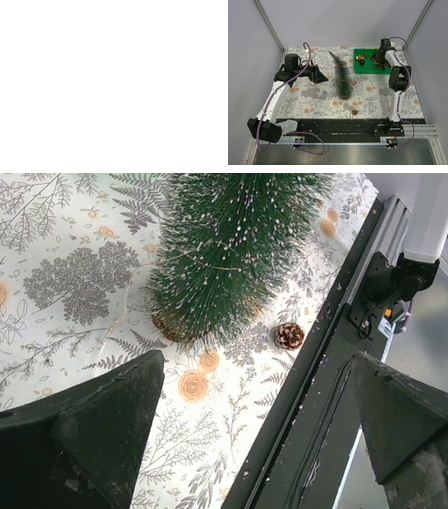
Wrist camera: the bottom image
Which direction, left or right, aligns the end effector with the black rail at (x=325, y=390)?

Right.

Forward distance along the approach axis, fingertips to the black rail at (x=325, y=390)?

0.169 m.

